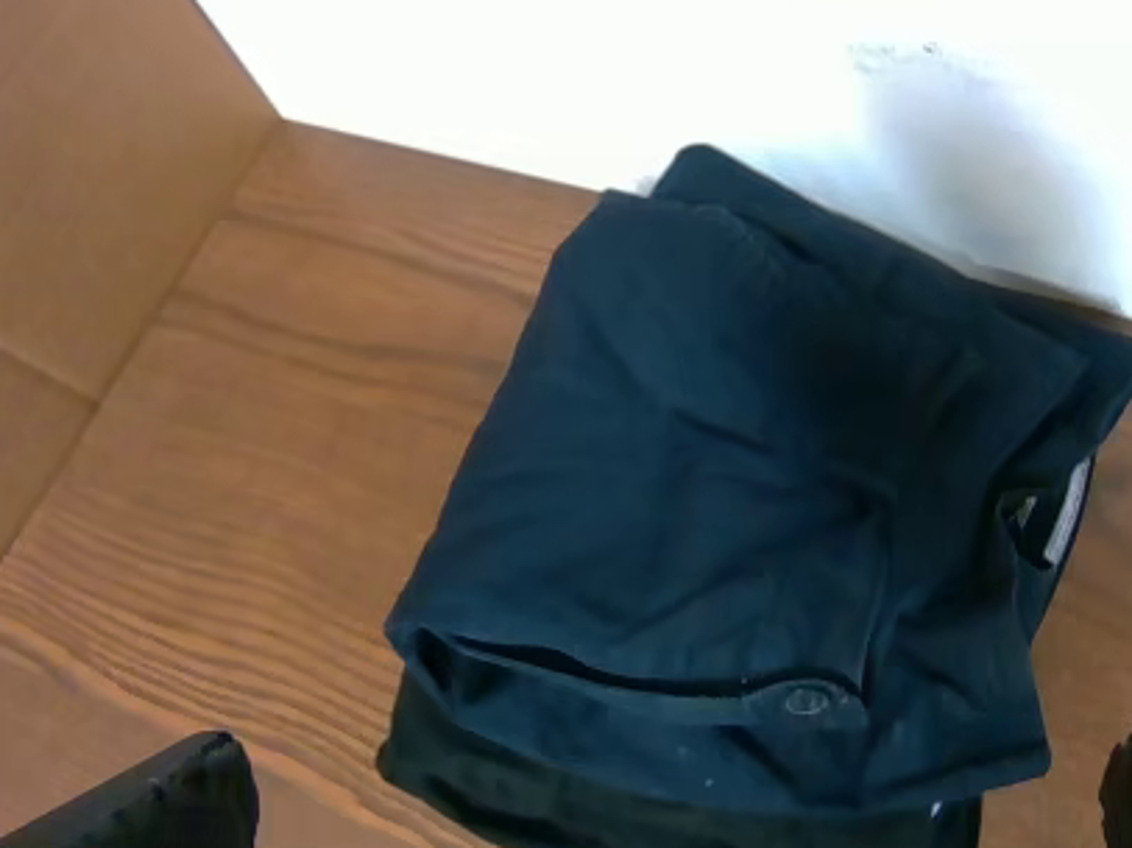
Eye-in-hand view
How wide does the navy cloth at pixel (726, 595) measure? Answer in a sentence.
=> The width across the navy cloth at pixel (726, 595) works out to 0.243m.
